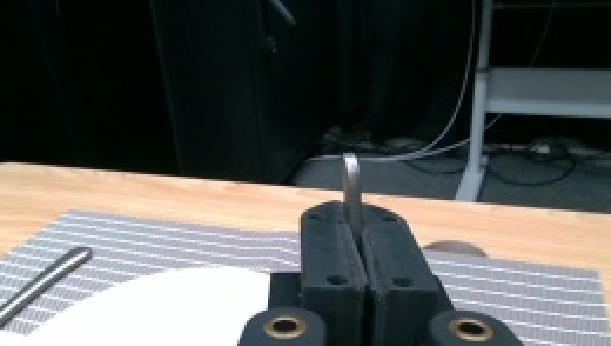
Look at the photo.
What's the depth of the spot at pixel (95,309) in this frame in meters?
About 0.32 m.
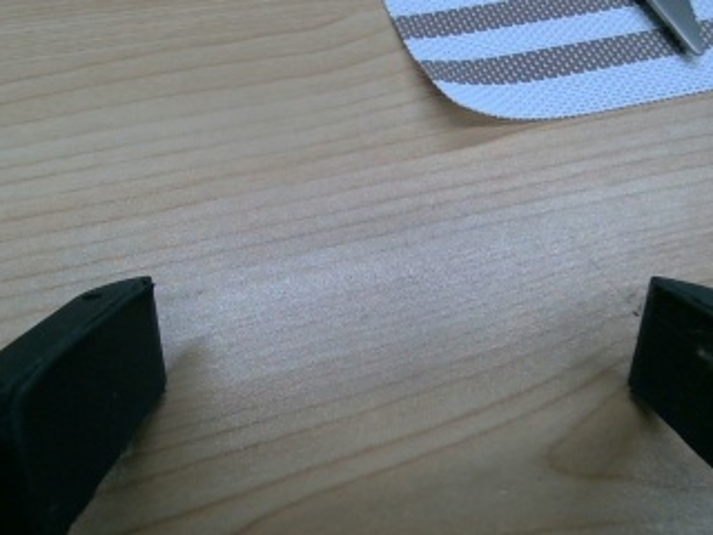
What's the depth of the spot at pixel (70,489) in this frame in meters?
About 0.06 m.
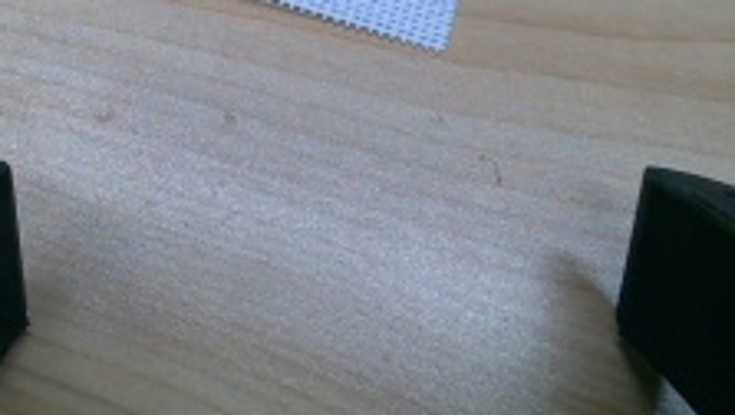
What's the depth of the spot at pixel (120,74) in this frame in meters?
About 0.11 m.
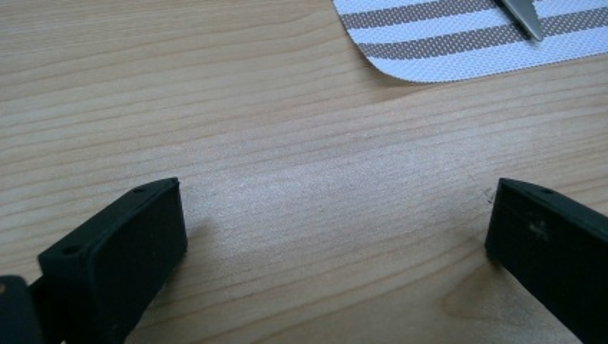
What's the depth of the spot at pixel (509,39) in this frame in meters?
About 0.14 m.
